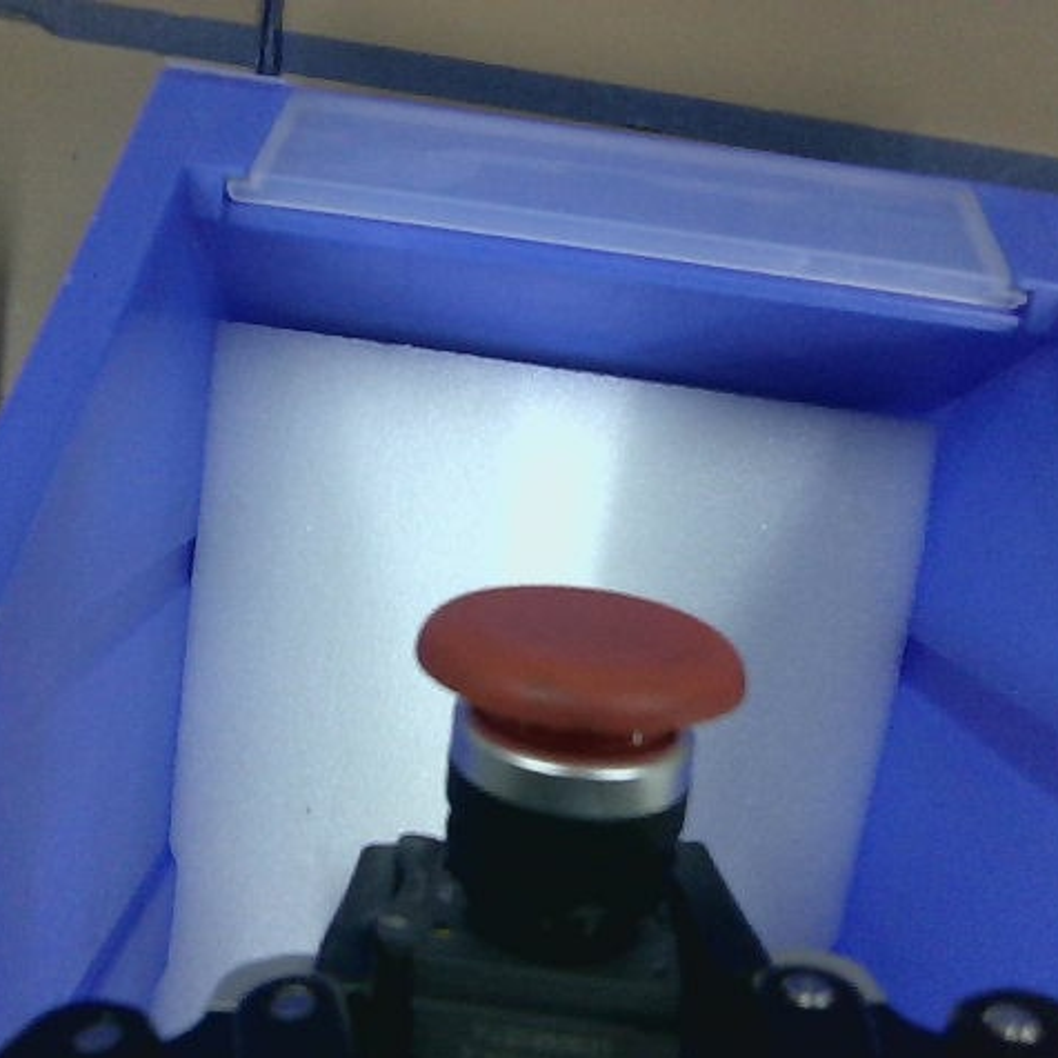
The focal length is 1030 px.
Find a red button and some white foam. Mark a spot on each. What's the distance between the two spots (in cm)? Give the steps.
Red button: at (570, 672), depth ≈ 13.2 cm
White foam: at (387, 478), depth ≈ 25.3 cm
Offset in the image plane ≈ 4.4 cm
Depth offset = 25.3 - 13.2 = 12.1 cm
Total distance = √(offset in the image plane² + depth offset²) = √(4.4² + 12.1²) = 12.9 cm
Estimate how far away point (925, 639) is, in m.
0.253
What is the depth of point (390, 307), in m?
0.232
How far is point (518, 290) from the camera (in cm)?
21.6
